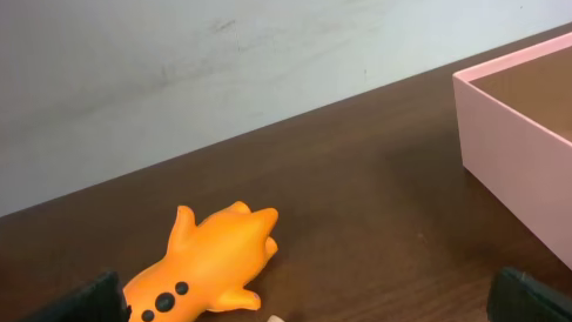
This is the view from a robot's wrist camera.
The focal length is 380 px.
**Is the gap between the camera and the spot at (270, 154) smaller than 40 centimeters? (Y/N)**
N

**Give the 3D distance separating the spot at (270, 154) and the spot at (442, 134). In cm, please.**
roughly 23.4 centimeters

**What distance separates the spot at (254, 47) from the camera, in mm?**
roughly 580 millimeters

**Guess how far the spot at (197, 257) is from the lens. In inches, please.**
roughly 12.2 inches

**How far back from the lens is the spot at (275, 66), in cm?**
roughly 59.5 centimeters

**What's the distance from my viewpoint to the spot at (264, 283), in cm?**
roughly 34.3 centimeters

